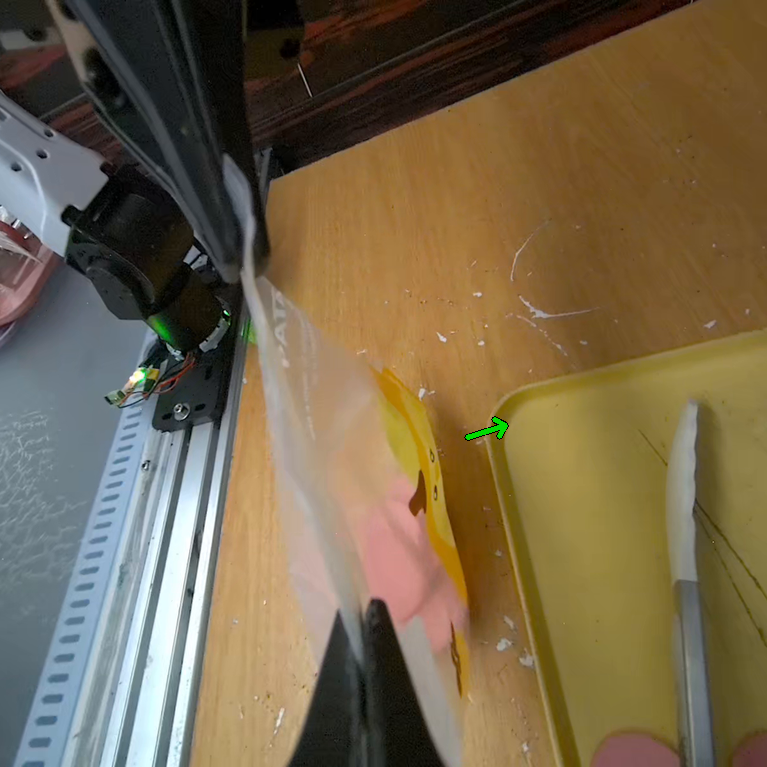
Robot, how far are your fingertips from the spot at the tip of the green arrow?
Looks like 20.3cm.
